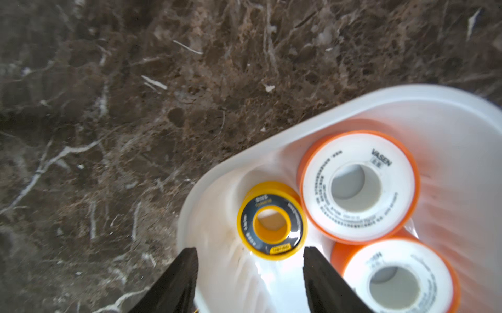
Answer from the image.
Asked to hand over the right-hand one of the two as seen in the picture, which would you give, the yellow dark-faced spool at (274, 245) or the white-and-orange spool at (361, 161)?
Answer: The white-and-orange spool.
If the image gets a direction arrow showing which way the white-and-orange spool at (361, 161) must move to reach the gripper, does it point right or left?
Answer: Left.
